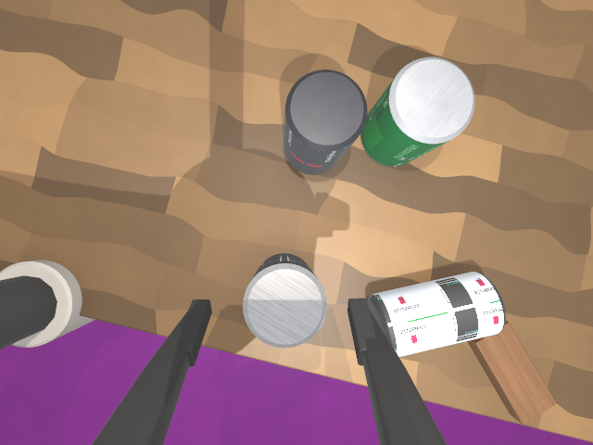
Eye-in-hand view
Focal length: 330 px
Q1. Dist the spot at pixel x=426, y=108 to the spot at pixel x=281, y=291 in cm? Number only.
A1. 19

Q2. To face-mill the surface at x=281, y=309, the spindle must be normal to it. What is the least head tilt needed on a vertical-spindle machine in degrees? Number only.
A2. 0

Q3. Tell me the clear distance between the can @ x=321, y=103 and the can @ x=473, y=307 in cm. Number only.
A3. 14

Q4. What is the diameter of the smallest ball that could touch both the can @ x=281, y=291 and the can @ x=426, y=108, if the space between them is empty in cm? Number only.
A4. 14

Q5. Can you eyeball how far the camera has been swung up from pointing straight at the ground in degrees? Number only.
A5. 3

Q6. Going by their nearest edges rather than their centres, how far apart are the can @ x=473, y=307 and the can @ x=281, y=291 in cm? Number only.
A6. 6

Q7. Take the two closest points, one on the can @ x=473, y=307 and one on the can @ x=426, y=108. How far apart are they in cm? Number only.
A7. 13

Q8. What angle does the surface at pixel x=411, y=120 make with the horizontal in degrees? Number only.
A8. 0

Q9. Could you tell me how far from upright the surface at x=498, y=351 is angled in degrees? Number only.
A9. 90

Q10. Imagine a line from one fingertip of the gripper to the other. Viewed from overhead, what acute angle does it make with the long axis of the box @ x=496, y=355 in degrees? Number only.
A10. 60

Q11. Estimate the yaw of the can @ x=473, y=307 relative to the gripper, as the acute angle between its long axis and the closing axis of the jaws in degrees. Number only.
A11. 12

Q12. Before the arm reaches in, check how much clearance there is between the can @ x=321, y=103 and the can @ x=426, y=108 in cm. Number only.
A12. 2

